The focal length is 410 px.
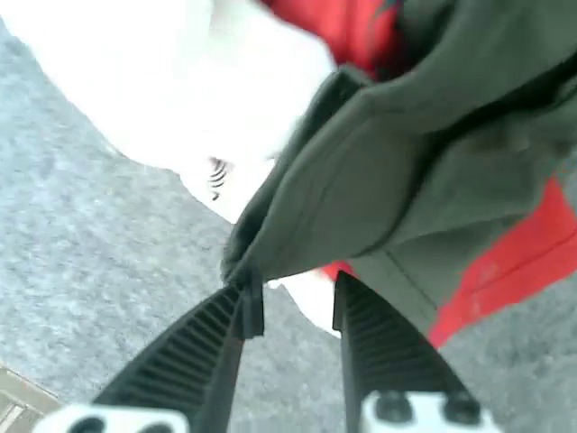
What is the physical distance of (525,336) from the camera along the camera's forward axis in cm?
25.5

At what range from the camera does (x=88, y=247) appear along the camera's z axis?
29.3 centimetres

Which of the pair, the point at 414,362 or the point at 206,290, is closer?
the point at 414,362

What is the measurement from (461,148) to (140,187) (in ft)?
0.64

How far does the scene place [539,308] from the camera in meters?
0.25

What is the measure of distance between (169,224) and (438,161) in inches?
7.33

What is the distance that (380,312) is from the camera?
105mm

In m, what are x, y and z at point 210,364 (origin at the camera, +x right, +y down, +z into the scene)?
(-0.015, 0.034, 0.091)

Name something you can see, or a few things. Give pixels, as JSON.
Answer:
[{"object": "white shirt", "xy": [162, 81]}, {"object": "dark olive shirt", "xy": [433, 162]}, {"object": "red shirt", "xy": [505, 271]}]

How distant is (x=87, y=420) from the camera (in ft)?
0.23

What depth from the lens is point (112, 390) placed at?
0.08m

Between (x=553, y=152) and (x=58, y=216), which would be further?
(x=58, y=216)

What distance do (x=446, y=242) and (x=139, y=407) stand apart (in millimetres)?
168

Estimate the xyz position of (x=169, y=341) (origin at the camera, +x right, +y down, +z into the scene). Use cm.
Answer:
(-2.6, 3.0, 9.7)

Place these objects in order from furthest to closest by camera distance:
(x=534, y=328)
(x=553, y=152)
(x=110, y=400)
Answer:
(x=534, y=328), (x=553, y=152), (x=110, y=400)

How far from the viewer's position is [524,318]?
0.25 metres

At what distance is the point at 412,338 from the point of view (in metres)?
0.09
